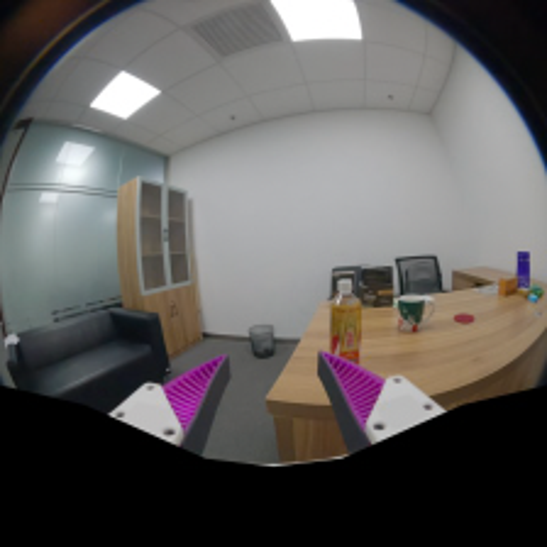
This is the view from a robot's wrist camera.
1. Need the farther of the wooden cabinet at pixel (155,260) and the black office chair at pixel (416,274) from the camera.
the wooden cabinet
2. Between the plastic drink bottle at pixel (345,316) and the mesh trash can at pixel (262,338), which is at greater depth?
the mesh trash can
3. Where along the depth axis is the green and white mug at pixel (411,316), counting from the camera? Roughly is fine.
502 millimetres
